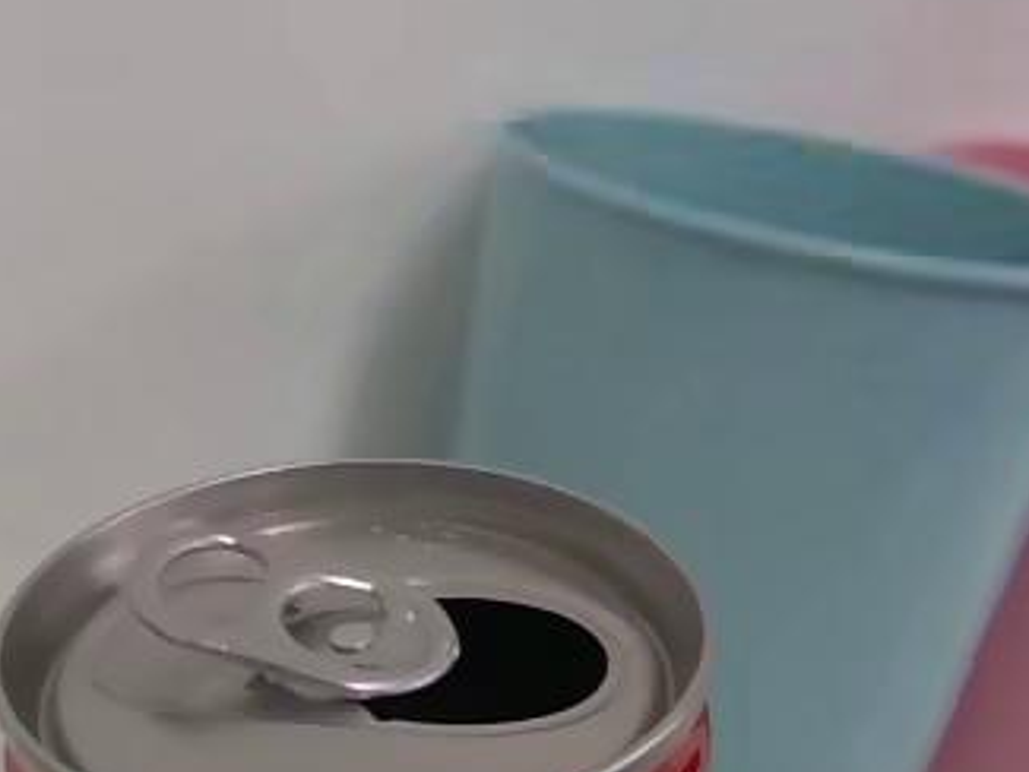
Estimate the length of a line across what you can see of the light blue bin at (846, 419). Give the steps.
Physical span ≈ 14.4 cm
Opposite edges: (466, 367), (993, 602)
Span in pixels = √((993 - 466)² + (602 - 367)²) = 577 px
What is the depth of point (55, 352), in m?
0.351
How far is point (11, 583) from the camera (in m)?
0.377
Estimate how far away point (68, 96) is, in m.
0.323
